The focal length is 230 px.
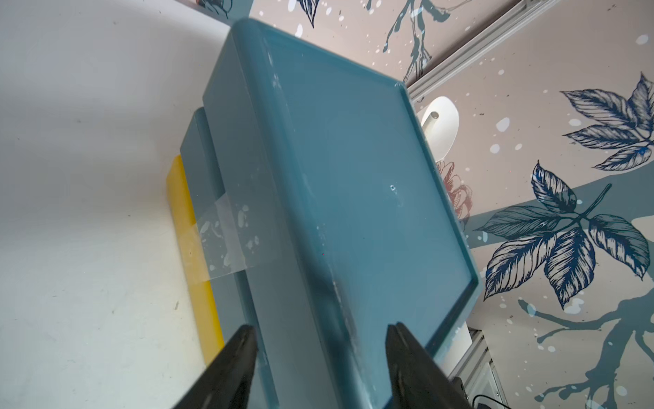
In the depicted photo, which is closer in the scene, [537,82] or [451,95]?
[537,82]

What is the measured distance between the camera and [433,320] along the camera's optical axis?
0.158 meters

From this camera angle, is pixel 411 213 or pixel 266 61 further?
pixel 411 213

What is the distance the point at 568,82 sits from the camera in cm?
55.6

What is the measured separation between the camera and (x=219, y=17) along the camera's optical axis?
1.415ft

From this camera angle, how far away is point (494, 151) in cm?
66.8

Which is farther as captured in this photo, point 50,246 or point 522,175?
point 522,175

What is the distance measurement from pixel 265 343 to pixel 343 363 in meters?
0.062

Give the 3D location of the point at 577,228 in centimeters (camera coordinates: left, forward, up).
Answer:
(-58.6, 55.9, -5.3)

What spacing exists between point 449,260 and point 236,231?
172 mm

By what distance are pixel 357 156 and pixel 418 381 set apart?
0.385ft

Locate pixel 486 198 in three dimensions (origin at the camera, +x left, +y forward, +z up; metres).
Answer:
(-0.463, 0.689, 0.017)

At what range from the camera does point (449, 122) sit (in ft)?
1.839

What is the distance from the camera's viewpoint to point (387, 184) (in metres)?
0.172

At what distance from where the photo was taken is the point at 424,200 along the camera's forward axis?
20.5 cm

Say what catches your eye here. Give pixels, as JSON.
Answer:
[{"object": "yellow strip", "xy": [195, 248]}]

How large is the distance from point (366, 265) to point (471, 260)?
0.150m

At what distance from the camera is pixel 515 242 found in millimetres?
646
